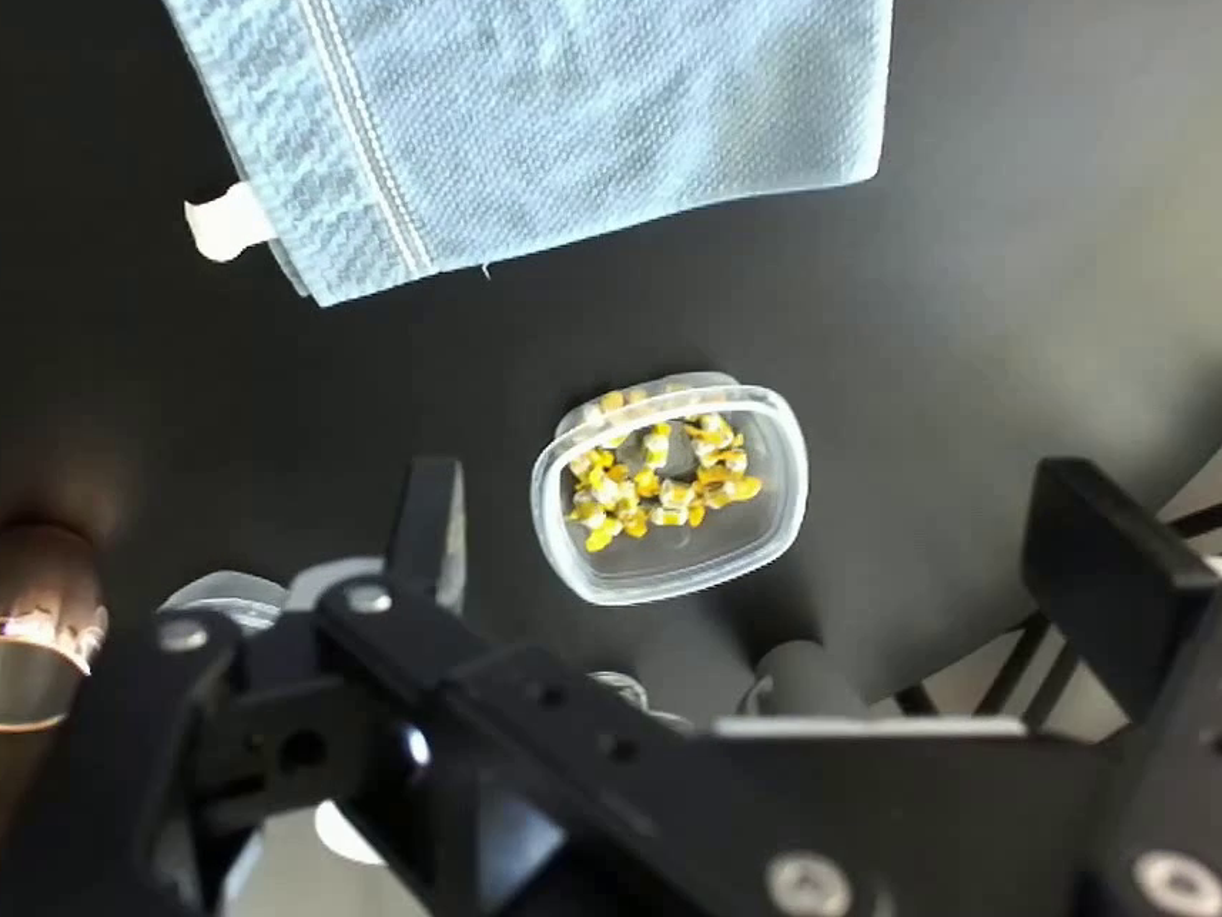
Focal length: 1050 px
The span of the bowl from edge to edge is 189 mm.
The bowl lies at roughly 750 mm from the camera.
